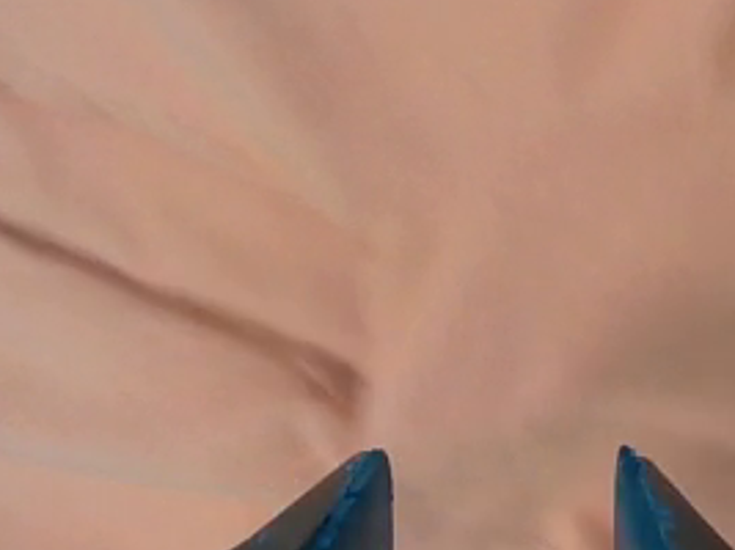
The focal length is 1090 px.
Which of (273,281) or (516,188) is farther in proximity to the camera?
(273,281)

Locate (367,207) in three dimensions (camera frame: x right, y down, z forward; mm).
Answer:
(1, -13, 218)

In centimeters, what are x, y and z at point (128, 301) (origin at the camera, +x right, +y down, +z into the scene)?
(-5.1, 0.6, 24.5)

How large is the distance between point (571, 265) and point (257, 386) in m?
0.076

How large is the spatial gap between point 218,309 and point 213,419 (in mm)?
25

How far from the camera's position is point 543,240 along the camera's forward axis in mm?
200

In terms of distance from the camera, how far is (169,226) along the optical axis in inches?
9.46

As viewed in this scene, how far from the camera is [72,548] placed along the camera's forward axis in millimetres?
270

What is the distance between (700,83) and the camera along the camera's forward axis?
0.594 feet

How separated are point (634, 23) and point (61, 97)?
0.428 ft

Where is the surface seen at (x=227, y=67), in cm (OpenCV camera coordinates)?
(-2.8, -4.2, 22.9)

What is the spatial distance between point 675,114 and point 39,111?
143mm

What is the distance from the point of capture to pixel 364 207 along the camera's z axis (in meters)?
0.219

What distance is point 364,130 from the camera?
0.216 metres

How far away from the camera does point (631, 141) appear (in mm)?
189

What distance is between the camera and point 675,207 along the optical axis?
0.612 ft

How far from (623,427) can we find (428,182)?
60 millimetres

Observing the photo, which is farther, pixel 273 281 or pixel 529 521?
pixel 273 281

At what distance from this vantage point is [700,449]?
0.190 meters
